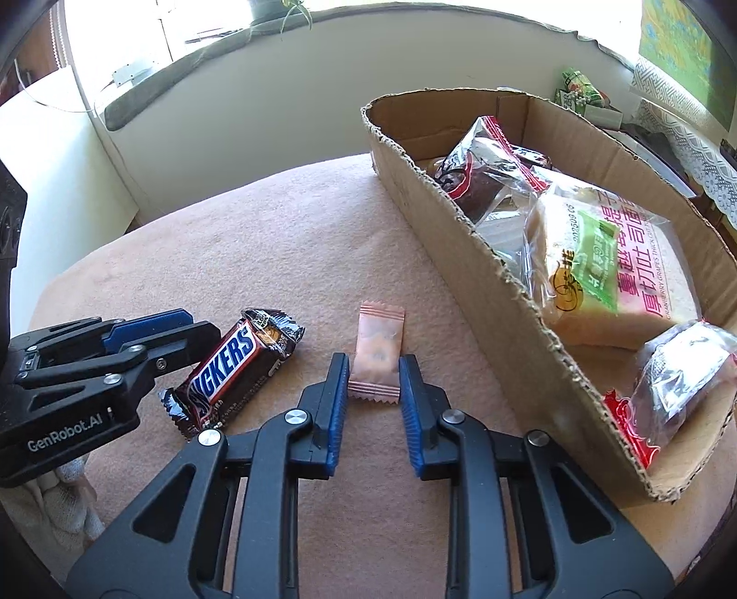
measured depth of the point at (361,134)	57.5 cm
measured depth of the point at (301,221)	19.4 cm
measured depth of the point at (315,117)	52.5 cm
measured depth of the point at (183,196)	58.8 cm
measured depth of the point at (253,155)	56.1 cm
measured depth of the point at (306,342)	13.8 cm
